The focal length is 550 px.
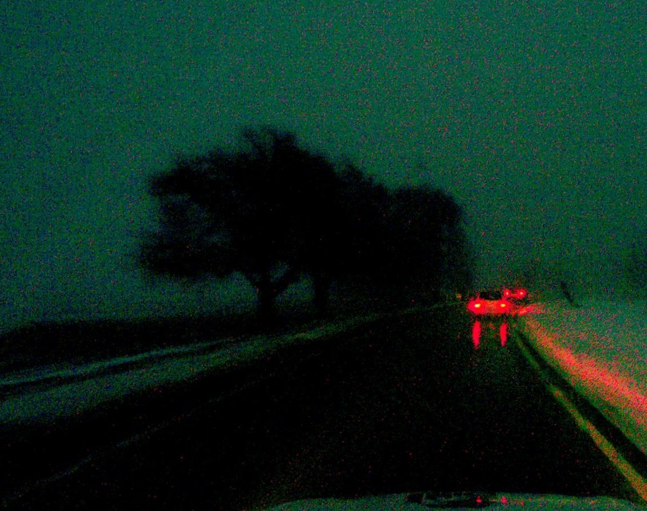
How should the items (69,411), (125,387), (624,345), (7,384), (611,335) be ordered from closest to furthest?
(69,411)
(125,387)
(7,384)
(624,345)
(611,335)

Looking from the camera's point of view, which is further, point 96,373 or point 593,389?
point 96,373

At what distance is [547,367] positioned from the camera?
380 inches

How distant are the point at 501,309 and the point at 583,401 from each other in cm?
1891

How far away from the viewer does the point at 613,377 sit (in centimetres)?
766

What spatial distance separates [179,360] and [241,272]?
12543 mm

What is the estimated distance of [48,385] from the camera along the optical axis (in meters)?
10.6

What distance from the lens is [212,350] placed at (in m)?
15.1

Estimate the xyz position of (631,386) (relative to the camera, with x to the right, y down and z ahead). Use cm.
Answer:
(428, 179, 687)

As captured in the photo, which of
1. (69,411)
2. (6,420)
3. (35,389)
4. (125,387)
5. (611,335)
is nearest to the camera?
(6,420)

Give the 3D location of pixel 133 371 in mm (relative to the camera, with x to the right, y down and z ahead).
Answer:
(-3406, 2194, 11466)

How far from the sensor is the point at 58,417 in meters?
7.37

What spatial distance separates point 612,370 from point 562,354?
3067 mm

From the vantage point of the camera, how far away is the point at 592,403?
658 cm

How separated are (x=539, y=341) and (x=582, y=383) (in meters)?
6.57

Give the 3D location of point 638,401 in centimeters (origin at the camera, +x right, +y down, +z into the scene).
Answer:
(394, 181, 616)

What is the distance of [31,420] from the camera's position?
7.18 m

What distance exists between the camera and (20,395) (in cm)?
988

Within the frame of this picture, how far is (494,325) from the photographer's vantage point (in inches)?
976

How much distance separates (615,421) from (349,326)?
49.9 feet

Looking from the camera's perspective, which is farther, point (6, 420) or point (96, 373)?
point (96, 373)

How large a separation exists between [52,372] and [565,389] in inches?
443
